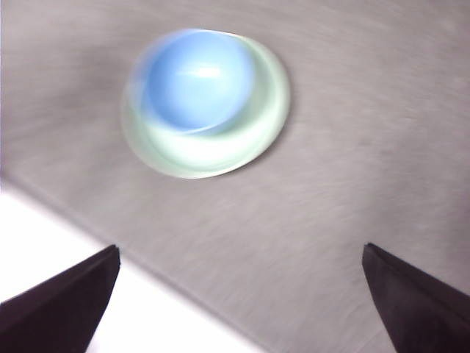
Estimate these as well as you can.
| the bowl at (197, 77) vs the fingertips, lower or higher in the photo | Higher |
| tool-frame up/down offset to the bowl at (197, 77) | Up 1.4 inches |
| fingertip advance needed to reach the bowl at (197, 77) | 13.4 inches |
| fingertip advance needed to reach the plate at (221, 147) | 11.4 inches |
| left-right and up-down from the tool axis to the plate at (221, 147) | Left 1.0 inches, down 1.7 inches |
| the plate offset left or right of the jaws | Left 1.0 inches |
